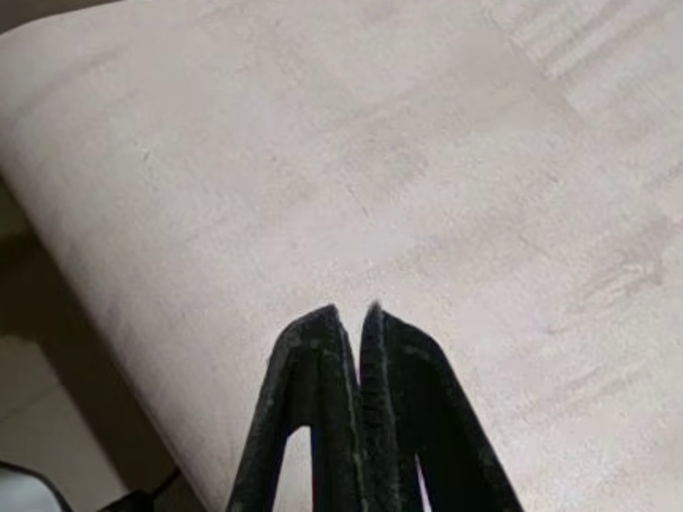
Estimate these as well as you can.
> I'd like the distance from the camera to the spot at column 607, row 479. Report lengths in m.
0.233 metres.
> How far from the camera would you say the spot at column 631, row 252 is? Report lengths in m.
0.259 metres.
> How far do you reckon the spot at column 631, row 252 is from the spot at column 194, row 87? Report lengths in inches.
4.8 inches.
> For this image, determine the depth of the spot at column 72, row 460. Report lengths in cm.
103.7 centimetres.
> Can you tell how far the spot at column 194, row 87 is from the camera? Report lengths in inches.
11.0 inches.
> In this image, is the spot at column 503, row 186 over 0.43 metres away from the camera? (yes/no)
No.
